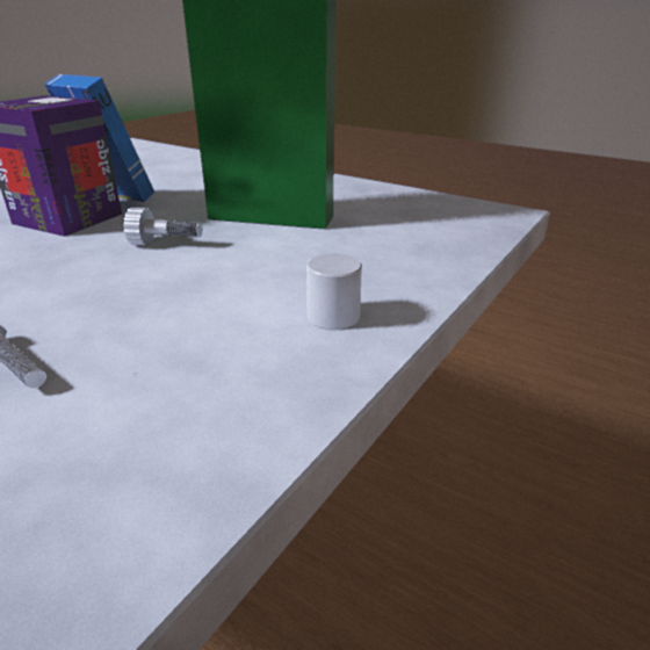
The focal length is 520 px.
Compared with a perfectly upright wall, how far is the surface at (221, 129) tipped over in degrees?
0°
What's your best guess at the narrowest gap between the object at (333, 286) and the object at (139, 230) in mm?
130 millimeters
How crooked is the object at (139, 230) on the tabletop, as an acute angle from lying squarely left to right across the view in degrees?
7°
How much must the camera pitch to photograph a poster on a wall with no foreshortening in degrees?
31°
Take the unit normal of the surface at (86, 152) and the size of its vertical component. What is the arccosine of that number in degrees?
90°
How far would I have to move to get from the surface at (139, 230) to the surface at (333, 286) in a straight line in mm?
187 millimeters
